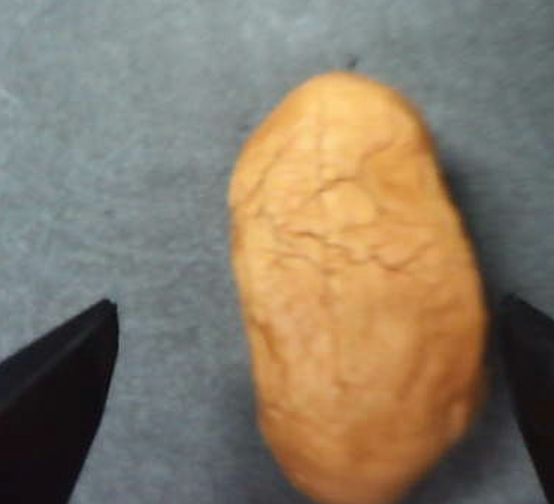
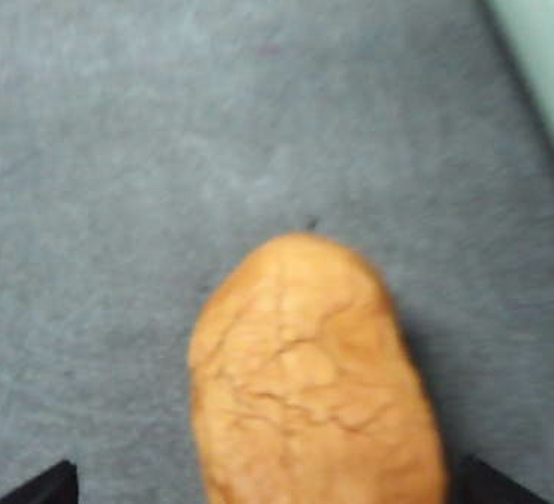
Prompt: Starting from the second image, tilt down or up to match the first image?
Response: Down.

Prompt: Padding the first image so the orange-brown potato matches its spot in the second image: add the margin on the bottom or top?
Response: Top.

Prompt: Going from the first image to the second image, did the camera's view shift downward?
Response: No.

